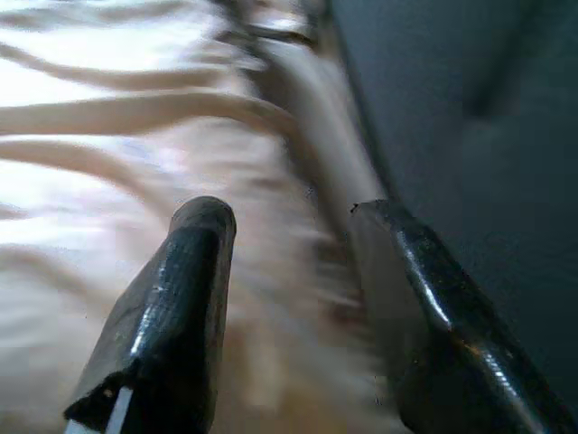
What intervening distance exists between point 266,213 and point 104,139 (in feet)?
0.501

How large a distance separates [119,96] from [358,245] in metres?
0.286

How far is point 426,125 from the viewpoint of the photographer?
1.029 ft

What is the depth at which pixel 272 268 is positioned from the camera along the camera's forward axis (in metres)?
0.213

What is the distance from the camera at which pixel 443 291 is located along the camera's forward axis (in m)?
0.061

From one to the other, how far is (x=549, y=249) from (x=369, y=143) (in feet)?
1.032

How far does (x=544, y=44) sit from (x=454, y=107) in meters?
0.083

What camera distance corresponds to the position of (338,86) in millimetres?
570

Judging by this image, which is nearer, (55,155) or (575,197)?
(575,197)

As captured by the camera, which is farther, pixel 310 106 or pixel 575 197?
pixel 310 106

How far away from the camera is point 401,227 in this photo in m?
0.075

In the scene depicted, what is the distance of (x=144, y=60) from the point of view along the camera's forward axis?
1.217 feet

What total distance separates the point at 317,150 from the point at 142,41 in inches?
9.38

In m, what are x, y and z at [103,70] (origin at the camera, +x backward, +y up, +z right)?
(-0.360, 0.136, -0.181)

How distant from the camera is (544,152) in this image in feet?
0.618

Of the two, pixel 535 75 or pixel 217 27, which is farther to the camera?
pixel 217 27

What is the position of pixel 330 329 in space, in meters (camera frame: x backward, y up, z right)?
(-0.207, -0.068, 0.025)

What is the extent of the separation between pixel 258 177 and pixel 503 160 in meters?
0.157

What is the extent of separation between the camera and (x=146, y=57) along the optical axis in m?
0.379

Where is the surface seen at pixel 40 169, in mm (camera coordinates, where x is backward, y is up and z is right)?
(-285, 31, -193)

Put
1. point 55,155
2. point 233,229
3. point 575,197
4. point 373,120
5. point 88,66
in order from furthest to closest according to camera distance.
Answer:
point 373,120
point 88,66
point 55,155
point 575,197
point 233,229

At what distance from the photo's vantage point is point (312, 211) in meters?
0.265

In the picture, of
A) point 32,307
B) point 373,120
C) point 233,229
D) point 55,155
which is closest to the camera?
point 233,229
